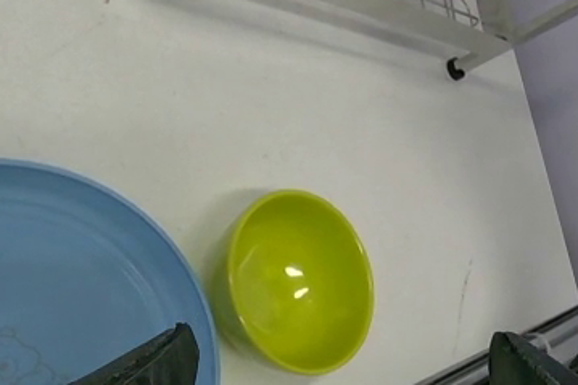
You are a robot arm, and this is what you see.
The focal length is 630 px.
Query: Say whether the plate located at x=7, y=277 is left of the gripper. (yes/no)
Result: Yes
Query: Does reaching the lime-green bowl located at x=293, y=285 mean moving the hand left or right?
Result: Should be left.
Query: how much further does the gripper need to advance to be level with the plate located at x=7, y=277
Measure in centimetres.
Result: 10.7 centimetres from the fingertips.
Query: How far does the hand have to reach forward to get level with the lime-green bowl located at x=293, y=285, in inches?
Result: Around 6.9 inches to go.
